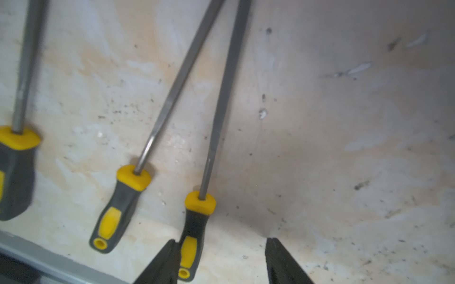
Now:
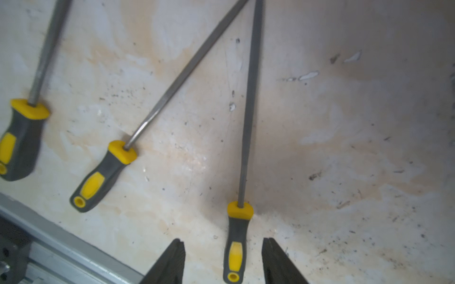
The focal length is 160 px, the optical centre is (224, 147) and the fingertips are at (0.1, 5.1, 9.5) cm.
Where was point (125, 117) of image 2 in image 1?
[132, 136]
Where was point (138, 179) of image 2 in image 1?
[153, 204]
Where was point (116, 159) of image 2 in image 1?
[128, 188]
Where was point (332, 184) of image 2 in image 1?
[381, 193]
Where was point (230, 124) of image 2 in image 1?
[260, 134]
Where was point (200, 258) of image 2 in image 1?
[228, 278]
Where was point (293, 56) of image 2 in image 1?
[341, 45]
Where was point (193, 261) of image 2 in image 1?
[220, 282]
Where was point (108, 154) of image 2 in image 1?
[119, 184]
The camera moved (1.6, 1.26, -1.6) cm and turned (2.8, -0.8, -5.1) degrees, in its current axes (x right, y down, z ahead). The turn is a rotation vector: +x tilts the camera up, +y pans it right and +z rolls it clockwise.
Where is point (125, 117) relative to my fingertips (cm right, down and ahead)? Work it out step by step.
Same point in image 1: (132, 136)
Lens distortion: small
With the camera's turn undone = (132, 136) rotated by (-2.8, 0.8, 5.1) degrees = (136, 136)
Parallax in y = 136 − 117 = 19 px
Pixels from centre = 136 − 147 = -11 px
Depth = (focal length × move down − pixels from centre × move ahead) / parallax = (160 × 1.26 − (-11) × (-1.6)) / 19 = (201.6 − 17.6) / 19 = 184 / 19 = 9.7 cm
Right of the camera = (x − centre x) × depth / focal length = (125 − 224) × 9.7 / 160 = -6.0 cm
Down from the camera = (y − centre y) × depth / focal length = (117 − 147) × 9.7 / 160 = -1.8 cm
Offset = (right, down, depth) − fingertips = (-6.0, -1.8, 9.7) − (0.1, 5.1, 9.5) = (-6.1, -6.9, 0.2) cm
Between the fingers? no
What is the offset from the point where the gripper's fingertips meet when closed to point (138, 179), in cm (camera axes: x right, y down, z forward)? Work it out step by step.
Same point in image 1: (153, 204)
Lens distortion: small
With the camera's turn undone = (153, 204) rotated by (-2.8, 0.8, 5.1) degrees = (149, 206)
Parallax in y = 206 − 179 = 27 px
Pixels from centre = 206 − 147 = 59 px
Depth = (focal length × move down − pixels from centre × move ahead) / parallax = (160 × 1.26 − 59 × (-1.6)) / 27 = (201.6 − (-94.4)) / 27 = 296 / 27 = 11.0 cm
Right of the camera = (x − centre x) × depth / focal length = (138 − 224) × 11.0 / 160 = -5.9 cm
Down from the camera = (y − centre y) × depth / focal length = (179 − 147) × 11.0 / 160 = 2.2 cm
Offset = (right, down, depth) − fingertips = (-5.9, 2.2, 11.0) − (0.1, 5.1, 9.5) = (-6.0, -2.9, 1.5) cm
Between the fingers? no
